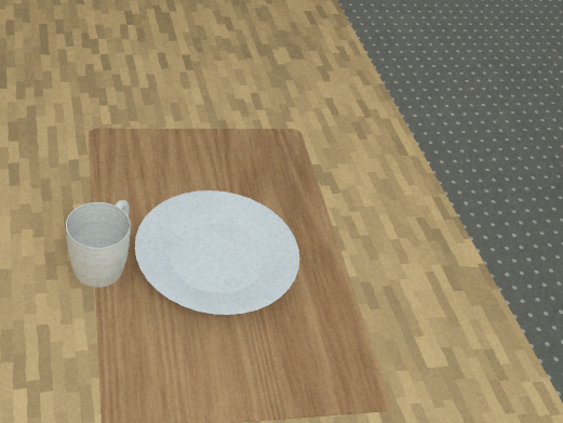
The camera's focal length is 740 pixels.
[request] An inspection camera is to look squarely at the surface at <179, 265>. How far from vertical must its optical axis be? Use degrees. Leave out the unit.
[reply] 0
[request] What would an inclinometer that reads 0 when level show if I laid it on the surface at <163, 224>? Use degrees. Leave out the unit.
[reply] 22
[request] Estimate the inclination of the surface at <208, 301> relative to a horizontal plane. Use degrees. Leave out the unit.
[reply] 22
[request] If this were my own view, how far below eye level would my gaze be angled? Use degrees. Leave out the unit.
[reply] 44
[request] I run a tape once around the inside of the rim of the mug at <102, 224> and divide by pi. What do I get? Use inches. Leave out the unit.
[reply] 2.7
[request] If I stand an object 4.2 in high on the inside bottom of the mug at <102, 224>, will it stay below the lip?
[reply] No
